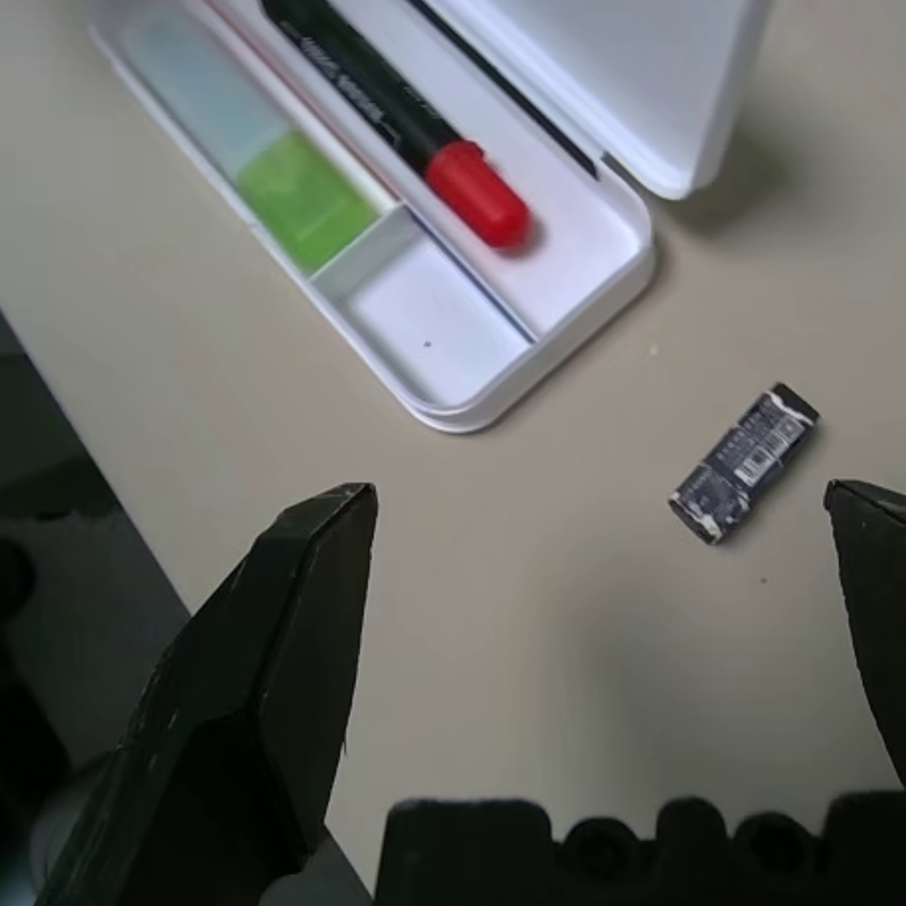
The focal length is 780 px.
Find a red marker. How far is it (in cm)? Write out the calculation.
Location: (384, 99)
Edges: (378, 132), (416, 94)
Apparent size = √((416 − 378)² + (132 − 94)²) = 54 px
True size ≈ 1.6 cm
Distance = focal length × true size / apparent size = 780 × 1.6 / 54 = 23.1 cm
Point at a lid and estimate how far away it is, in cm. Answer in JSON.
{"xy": [647, 70], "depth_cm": 19.4}
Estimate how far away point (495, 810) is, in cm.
6.2
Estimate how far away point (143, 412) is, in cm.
23.4
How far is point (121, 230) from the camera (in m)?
0.249
